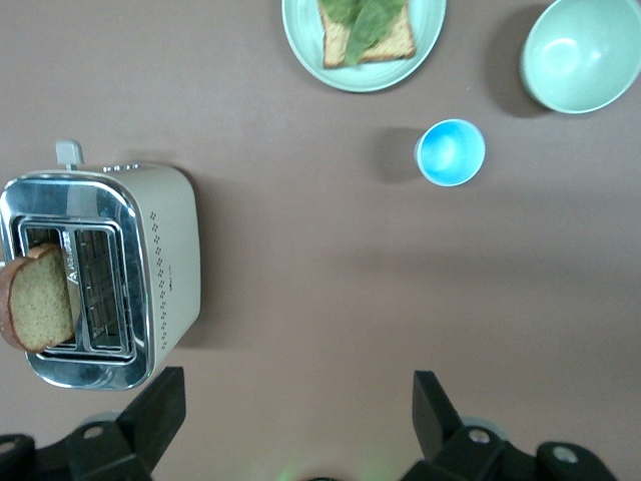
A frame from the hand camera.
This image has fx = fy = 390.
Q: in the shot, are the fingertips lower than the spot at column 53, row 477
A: no
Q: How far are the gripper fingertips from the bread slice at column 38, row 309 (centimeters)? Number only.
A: 36.0
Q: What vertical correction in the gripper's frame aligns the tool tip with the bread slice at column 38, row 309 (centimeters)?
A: 2.3 down
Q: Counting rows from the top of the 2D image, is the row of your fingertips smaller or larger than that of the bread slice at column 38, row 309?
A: larger
